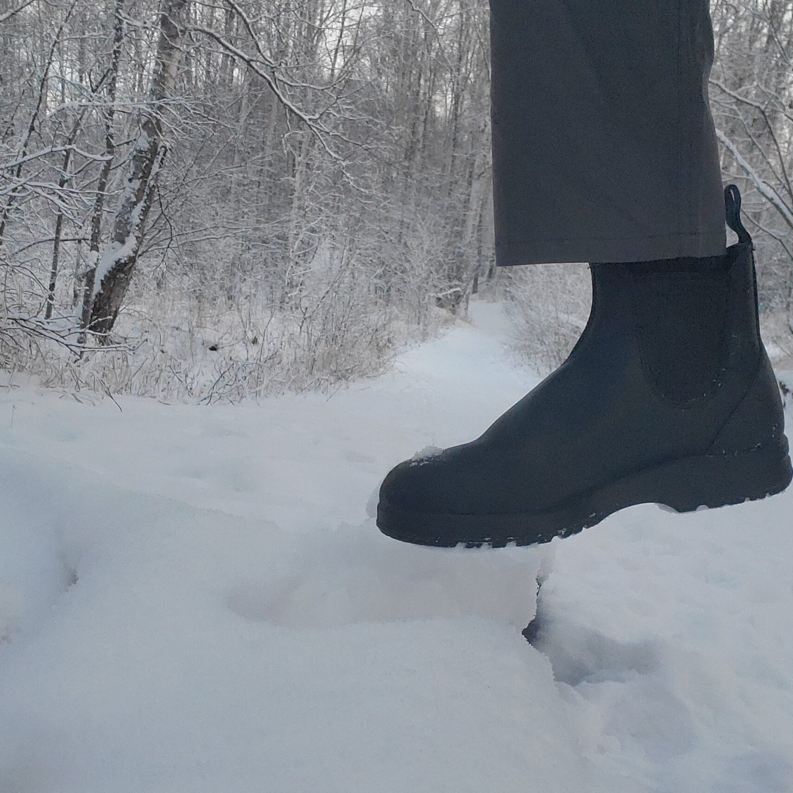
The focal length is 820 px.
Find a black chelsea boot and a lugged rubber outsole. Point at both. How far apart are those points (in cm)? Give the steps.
Black chelsea boot: at (619, 414), depth: about 59.7 cm
Lugged rubber outsole: at (608, 499), depth: about 59.6 cm
Difference in the image plane: about 6.2 cm
Depth difference = 59.7 - 59.6 = 0.1 cm
Total distance = sqrt(difference in the image plane^2 + depth difference^2) = sqrt(6.2^2 + 0.1^2) = 6.2 cm
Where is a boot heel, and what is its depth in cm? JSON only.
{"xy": [722, 478], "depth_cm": 59.8}
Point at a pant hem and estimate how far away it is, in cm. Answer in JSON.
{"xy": [612, 248], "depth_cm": 54.2}
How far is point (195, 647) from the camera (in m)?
0.511
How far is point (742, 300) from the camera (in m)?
0.605
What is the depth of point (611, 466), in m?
0.598
